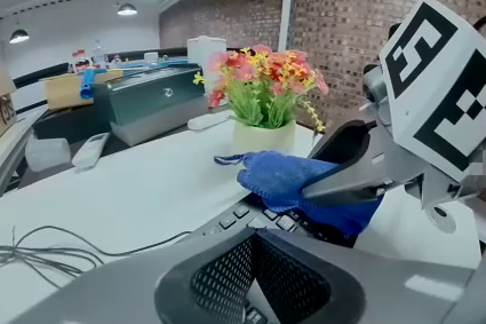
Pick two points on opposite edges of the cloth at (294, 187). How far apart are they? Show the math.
Actual size ≈ 6.3 cm
Endpoints: (286, 213), (305, 158)
Size in the image = √((305 - 286)² + (213 - 158)²) = 58 px
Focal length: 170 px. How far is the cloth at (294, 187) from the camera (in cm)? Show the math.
Depth = focal length × actual size / size in the image = 170 × 6.3 / 58 = 18.5 cm
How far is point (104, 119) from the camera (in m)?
0.36
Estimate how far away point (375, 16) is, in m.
1.21
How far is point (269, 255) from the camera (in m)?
0.09
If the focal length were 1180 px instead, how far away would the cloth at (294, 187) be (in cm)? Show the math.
Depth = focal length × actual size / size in the image = 1180 × 6.3 / 58 = 128.2 cm
